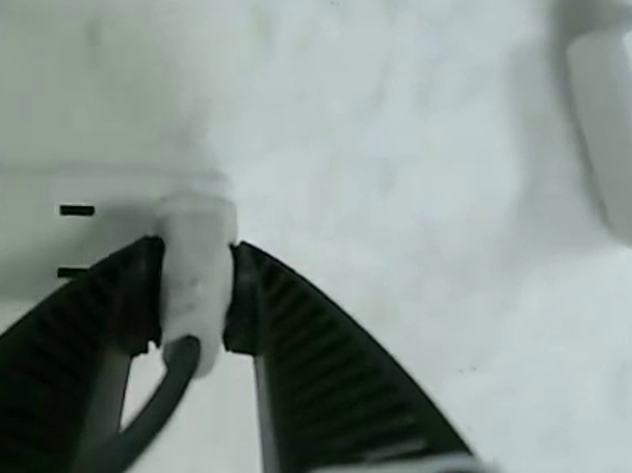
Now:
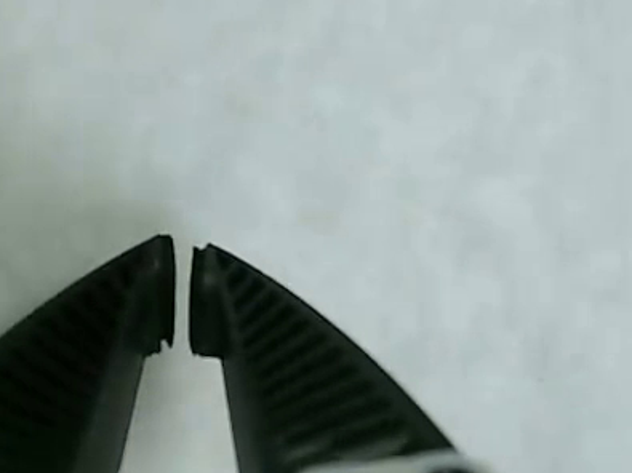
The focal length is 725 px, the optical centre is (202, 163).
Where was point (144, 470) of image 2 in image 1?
out of view
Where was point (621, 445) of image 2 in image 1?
out of view
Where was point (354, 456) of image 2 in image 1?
on the gripper
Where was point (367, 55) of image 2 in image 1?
out of view
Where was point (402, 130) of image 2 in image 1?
out of view
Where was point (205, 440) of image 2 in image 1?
out of view
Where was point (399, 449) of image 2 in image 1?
on the gripper
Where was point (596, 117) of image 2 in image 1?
out of view
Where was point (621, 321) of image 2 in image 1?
out of view
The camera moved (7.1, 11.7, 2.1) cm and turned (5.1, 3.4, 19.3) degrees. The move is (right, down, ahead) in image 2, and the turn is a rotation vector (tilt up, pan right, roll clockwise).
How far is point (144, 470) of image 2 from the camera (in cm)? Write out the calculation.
In image 1: out of view, so can't triangulate
Estimated depth ≈ 13.1 cm
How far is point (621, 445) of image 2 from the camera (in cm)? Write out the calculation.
In image 1: out of view, so can't triangulate
Estimated depth ≈ 13.9 cm
